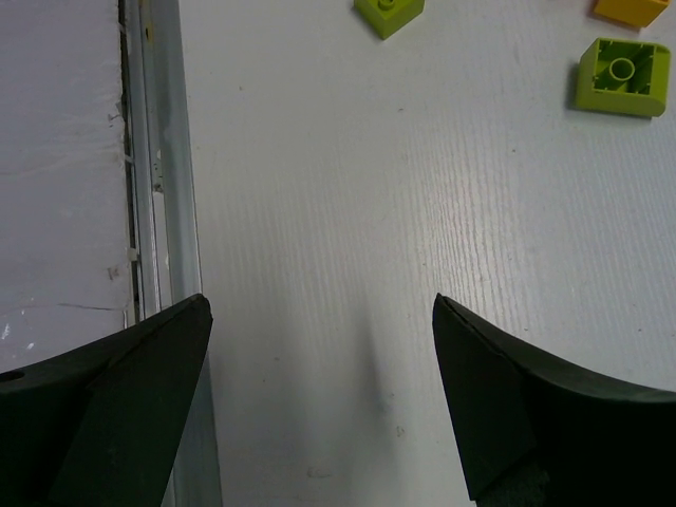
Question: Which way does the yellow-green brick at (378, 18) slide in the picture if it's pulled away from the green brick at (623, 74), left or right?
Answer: left

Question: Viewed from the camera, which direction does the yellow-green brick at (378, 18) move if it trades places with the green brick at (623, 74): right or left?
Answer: right

